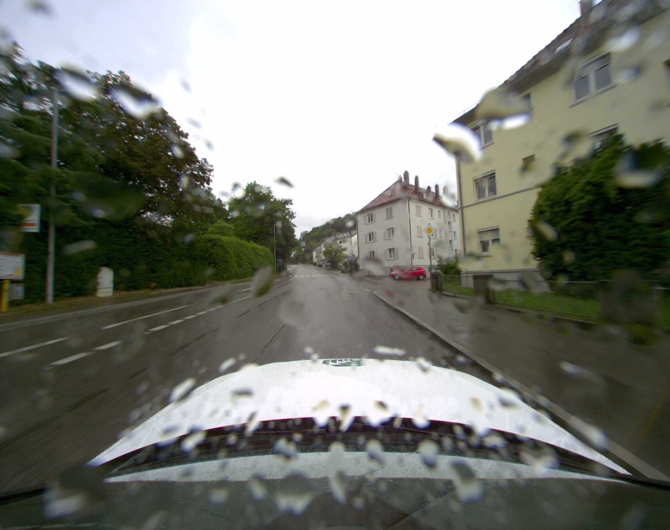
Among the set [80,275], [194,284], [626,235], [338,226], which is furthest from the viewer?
[338,226]

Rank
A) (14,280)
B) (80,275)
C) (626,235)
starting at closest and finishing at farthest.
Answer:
(626,235) < (14,280) < (80,275)

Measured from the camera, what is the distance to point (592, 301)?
15.4ft

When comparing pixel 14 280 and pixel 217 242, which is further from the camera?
pixel 217 242

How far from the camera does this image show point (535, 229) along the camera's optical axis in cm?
781

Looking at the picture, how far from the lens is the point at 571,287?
16.6ft

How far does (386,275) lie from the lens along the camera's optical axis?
3390 cm

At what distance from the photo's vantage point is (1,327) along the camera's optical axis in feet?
21.1

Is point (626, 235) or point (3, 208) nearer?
point (626, 235)

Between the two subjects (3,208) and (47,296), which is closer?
(3,208)

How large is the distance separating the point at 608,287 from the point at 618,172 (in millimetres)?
3555

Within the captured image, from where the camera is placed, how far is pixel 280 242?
40.3m

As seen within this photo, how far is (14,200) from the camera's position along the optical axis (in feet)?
26.1

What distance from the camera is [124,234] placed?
12.7 metres

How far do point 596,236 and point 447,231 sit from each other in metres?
31.3

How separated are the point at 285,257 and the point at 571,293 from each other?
1893 inches

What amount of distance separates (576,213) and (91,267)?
1726cm

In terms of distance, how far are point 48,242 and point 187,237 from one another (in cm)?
834

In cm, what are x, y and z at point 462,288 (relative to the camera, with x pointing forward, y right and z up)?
(1085, 530, -108)

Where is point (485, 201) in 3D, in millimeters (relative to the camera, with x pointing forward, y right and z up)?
(12889, 7476, 3133)

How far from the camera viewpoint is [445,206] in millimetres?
36768

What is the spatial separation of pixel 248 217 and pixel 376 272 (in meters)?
22.5

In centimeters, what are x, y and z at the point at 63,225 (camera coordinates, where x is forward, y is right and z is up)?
(946, -1041, 141)
